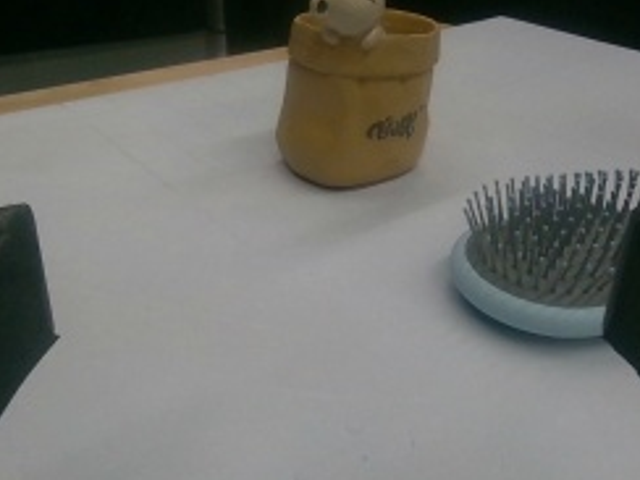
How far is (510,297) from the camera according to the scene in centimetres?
27.5

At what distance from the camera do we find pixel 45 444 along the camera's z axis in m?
0.212

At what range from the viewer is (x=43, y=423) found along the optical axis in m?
0.221

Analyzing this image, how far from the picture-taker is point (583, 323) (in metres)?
0.265

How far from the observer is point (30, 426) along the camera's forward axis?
0.711ft

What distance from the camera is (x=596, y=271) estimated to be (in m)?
0.274

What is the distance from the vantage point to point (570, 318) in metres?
0.266

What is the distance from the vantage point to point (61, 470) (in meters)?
0.203
